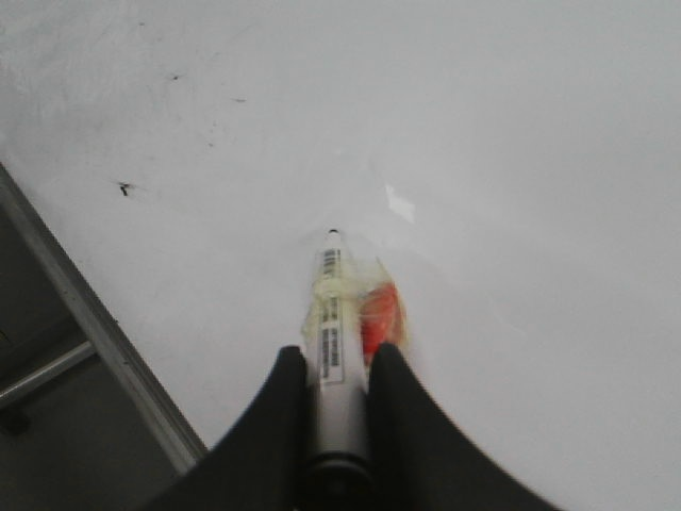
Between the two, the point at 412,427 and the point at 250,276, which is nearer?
the point at 412,427

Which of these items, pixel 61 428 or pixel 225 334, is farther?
pixel 61 428

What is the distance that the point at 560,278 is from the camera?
17.5 centimetres

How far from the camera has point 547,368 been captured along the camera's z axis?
0.173 m

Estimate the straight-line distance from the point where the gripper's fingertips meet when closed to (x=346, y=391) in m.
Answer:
0.019

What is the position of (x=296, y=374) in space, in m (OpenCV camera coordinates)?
(-0.009, 0.024, 0.097)

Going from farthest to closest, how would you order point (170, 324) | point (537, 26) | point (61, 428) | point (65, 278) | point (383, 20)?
point (61, 428)
point (65, 278)
point (170, 324)
point (383, 20)
point (537, 26)

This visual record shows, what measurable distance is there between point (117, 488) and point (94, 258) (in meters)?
0.964

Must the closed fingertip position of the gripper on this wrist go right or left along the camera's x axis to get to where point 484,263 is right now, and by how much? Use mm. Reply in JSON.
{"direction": "right", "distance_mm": 50}

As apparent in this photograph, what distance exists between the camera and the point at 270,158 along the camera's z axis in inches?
9.79

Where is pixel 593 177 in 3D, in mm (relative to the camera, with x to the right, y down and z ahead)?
(82, -22, 173)

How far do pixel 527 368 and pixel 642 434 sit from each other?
0.037 meters

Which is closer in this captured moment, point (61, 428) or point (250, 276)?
point (250, 276)

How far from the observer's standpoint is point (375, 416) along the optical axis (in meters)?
0.097

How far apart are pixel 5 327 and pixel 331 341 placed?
1.235 metres

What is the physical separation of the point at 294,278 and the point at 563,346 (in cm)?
11.4

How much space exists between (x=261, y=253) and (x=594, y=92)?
0.495 ft

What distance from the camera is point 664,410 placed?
0.510ft

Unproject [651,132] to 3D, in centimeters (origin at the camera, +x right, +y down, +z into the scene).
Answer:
(9.7, -3.5, 16.7)

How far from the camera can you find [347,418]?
0.092 m

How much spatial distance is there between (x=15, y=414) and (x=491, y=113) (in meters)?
1.343

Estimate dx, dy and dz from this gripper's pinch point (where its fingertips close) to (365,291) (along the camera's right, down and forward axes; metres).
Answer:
(0.006, -0.018, 0.040)

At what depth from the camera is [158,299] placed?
27.9 centimetres

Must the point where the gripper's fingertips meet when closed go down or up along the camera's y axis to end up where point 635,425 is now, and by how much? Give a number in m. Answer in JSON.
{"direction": "down", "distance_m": 0.023}

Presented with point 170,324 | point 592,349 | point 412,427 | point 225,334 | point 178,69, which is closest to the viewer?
point 412,427

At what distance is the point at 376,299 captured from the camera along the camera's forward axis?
0.155 m

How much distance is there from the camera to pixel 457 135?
7.89 inches
